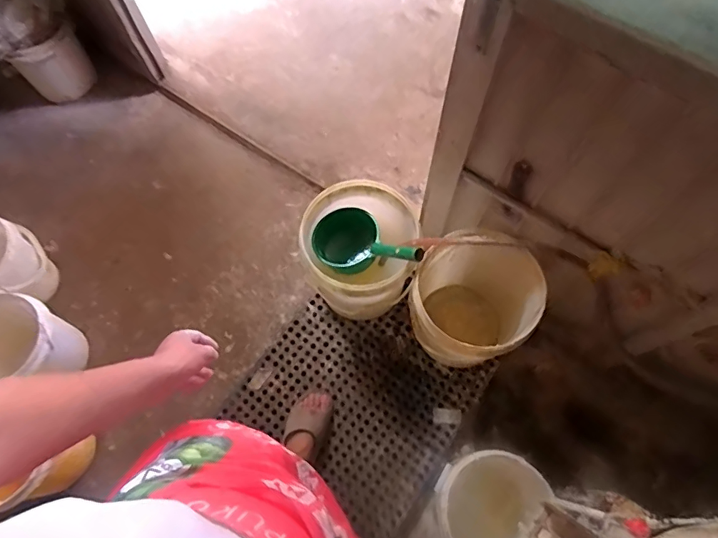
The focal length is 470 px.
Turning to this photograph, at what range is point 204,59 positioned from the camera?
216.0 cm

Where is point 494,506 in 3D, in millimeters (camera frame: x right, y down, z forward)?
(333, 584, 1162)

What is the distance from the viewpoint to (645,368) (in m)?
1.274

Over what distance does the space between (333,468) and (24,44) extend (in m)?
1.746

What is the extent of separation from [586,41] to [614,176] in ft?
0.916

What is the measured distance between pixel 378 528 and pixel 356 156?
4.387 ft

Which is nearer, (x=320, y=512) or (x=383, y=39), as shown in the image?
(x=320, y=512)

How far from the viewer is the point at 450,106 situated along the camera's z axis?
3.141ft

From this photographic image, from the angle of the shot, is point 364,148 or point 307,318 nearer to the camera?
point 307,318

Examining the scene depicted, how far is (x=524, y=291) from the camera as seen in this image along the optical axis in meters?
1.350

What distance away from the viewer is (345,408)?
1.389 metres

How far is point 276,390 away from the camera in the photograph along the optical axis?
1405 millimetres

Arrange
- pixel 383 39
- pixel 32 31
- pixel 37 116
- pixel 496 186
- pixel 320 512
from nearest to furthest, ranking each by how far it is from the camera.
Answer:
pixel 320 512 < pixel 496 186 < pixel 32 31 < pixel 37 116 < pixel 383 39

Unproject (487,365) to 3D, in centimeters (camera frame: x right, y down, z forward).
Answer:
(38.6, 29.0, 142.0)

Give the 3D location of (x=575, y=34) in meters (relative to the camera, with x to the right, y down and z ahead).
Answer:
(0.309, -0.335, 0.674)

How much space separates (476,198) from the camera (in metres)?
1.146

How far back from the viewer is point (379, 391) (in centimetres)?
141.1

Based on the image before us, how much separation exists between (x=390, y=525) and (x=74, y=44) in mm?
1923

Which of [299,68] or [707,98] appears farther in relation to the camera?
[299,68]

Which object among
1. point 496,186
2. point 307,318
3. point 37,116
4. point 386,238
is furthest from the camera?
point 37,116

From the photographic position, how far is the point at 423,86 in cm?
192.7

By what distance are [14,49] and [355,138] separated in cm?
126.4

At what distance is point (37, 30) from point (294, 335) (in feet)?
4.564
